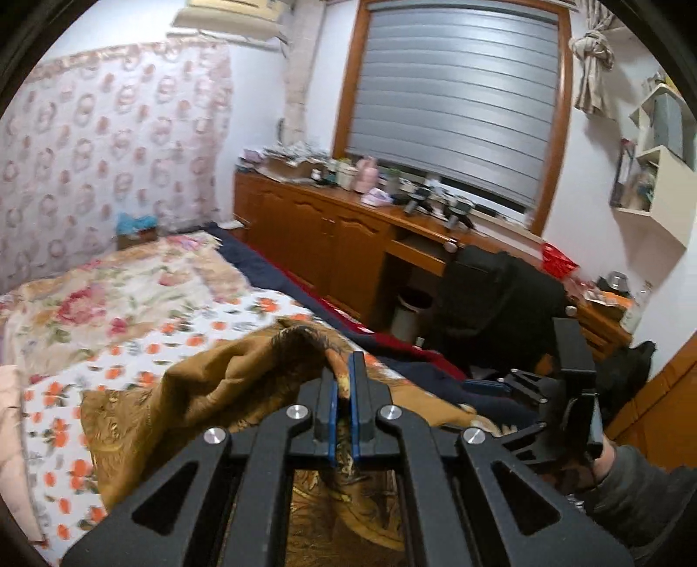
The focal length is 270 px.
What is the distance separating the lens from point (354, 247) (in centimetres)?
145.8

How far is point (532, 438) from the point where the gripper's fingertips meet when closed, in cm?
20.6

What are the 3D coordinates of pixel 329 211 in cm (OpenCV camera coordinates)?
(-9.4, -44.8, 149.3)

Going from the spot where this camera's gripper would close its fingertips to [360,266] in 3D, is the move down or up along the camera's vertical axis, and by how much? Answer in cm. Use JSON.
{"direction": "up", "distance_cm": 16.3}

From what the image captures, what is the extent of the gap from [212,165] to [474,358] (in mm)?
2135

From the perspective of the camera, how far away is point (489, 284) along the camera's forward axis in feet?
2.165

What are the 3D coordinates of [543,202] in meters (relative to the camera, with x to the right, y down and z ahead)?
(1.068, -0.473, 1.108)

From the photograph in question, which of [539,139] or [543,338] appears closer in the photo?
[543,338]

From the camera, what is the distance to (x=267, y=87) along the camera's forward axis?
1.749m

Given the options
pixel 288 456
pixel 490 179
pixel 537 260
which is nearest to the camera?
pixel 288 456

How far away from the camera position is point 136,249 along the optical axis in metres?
1.046

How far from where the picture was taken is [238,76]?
1.513m

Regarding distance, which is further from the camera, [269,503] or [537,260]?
[537,260]

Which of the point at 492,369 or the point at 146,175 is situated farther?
the point at 146,175

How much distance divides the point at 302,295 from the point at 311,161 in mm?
1118

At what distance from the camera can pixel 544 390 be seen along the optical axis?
0.218m

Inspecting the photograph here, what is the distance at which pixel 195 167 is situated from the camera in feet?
5.451

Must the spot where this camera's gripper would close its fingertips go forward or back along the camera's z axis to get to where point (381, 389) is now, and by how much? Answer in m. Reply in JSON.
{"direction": "back", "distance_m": 0.039}

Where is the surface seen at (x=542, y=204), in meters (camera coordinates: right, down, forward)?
(1.066, -0.462, 1.113)

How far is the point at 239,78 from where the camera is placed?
1.530m

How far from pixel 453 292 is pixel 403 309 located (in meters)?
0.811

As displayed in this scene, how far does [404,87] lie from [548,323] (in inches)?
65.24

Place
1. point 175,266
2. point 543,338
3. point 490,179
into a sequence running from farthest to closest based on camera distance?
point 490,179
point 175,266
point 543,338

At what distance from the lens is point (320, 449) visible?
0.065 meters

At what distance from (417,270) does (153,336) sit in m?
1.519

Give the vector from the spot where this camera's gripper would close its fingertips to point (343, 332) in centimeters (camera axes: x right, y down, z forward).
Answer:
(-0.8, 9.9, 71.2)

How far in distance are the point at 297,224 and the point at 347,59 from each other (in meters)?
1.329
